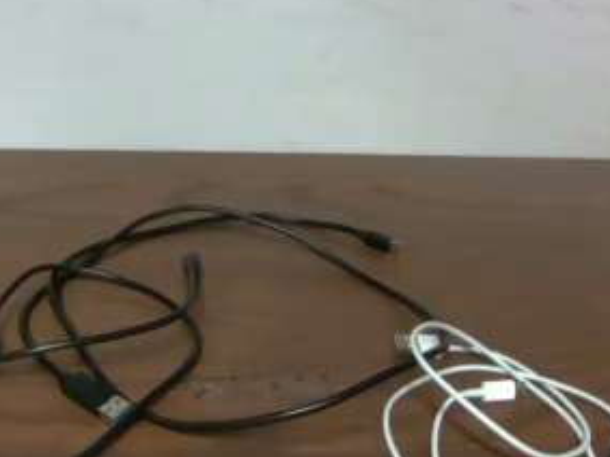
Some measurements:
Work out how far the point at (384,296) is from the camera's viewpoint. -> 435 mm
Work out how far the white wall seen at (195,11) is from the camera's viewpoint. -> 557 mm
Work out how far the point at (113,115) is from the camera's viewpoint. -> 588 mm
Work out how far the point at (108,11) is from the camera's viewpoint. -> 548 mm
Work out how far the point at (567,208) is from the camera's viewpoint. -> 562 mm
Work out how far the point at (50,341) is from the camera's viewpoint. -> 369 mm
